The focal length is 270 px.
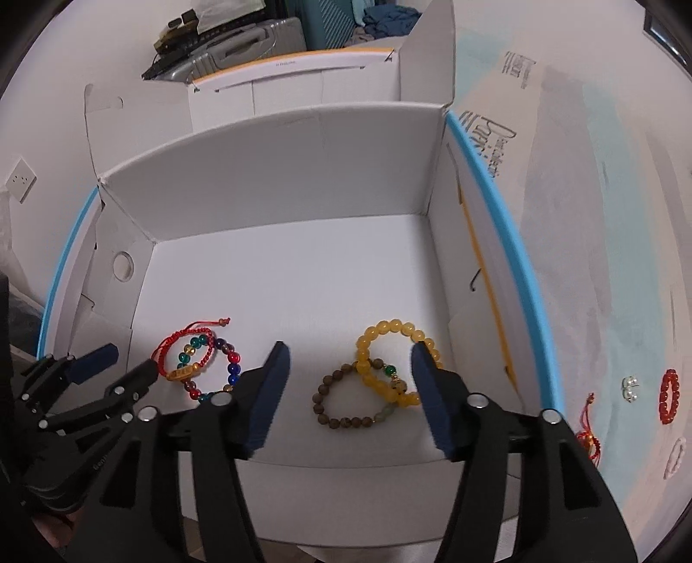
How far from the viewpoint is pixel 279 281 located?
23.3 centimetres

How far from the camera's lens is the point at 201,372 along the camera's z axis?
0.645 feet

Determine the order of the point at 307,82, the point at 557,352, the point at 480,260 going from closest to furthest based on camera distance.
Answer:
the point at 480,260, the point at 557,352, the point at 307,82

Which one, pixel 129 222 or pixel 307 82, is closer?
pixel 129 222

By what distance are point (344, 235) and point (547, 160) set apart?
359 mm

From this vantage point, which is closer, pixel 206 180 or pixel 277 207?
pixel 206 180

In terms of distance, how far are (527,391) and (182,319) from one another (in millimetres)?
276

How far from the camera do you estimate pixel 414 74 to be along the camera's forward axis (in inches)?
9.28

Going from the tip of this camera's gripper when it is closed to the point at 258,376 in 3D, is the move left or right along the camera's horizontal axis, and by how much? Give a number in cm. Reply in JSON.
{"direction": "left", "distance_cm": 3.5}

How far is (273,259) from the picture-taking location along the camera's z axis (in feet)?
0.800

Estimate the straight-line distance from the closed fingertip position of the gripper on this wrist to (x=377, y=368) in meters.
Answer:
0.069

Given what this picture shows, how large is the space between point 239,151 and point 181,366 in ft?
0.627

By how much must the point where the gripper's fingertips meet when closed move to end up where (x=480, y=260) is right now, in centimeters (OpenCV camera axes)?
(6.9, -4.8, 0.7)

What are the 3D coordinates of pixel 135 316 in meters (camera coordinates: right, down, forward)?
(-0.249, 0.039, 0.226)

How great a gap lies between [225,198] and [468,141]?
8.33 inches

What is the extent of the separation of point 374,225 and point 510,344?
0.177 m

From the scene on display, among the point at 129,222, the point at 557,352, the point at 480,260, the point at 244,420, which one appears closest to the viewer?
the point at 244,420

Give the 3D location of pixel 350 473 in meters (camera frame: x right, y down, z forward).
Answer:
(-0.003, 0.142, 0.162)

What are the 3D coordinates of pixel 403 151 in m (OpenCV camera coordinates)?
(0.040, -0.104, 0.191)

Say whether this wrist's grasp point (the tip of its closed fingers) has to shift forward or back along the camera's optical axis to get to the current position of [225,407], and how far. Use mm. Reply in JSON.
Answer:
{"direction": "back", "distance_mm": 61}

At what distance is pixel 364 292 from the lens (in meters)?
0.223

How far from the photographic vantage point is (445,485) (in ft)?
0.497

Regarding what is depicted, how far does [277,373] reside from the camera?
98 millimetres

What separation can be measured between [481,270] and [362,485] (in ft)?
0.564

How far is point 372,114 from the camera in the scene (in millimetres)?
162

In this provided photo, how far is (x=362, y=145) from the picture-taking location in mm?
187
